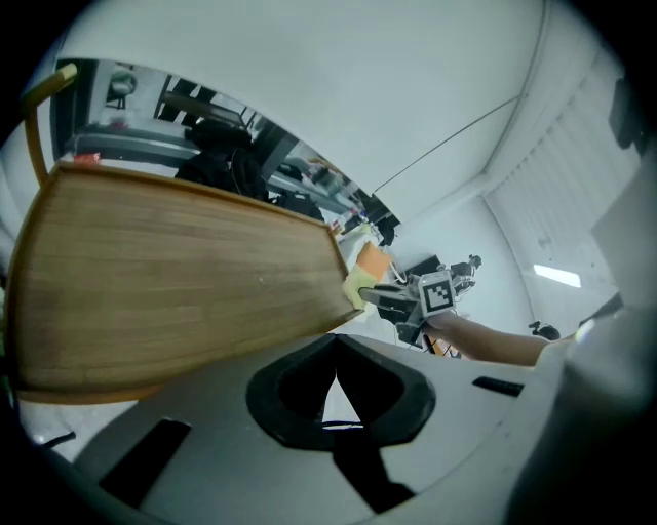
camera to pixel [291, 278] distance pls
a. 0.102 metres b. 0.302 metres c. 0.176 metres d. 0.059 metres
b.
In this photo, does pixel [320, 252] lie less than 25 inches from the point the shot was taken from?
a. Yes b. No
a.
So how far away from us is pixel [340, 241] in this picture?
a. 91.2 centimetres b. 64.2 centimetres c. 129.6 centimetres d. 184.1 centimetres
c.
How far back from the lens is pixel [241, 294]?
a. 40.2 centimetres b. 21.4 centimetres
b.
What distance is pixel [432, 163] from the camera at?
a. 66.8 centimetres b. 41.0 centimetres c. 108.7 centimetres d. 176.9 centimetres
c.
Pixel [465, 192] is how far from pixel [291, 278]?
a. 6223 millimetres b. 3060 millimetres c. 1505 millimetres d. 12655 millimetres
b.
